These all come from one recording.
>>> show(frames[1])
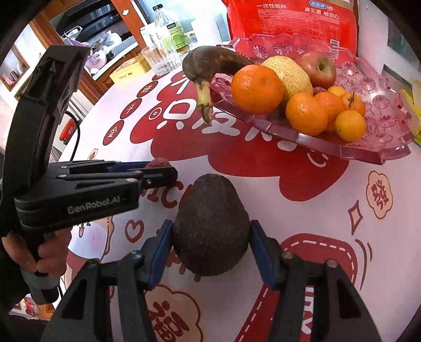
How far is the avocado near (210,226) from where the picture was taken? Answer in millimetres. 96 millimeters
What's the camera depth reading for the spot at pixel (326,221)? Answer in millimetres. 116 millimeters
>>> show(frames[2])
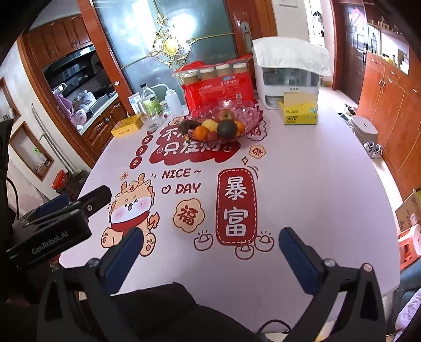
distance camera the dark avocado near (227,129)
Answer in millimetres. 402 millimeters
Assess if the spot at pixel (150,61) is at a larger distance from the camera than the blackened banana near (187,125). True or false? True
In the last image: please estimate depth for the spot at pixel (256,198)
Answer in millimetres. 371 millimeters
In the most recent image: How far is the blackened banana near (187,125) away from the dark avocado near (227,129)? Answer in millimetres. 135 millimeters
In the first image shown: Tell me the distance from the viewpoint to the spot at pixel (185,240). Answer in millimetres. 97 millimeters
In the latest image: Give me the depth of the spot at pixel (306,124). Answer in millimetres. 483 millimeters
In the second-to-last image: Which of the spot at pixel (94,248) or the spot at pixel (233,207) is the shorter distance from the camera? The spot at pixel (233,207)
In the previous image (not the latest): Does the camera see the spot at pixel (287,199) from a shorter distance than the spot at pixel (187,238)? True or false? False
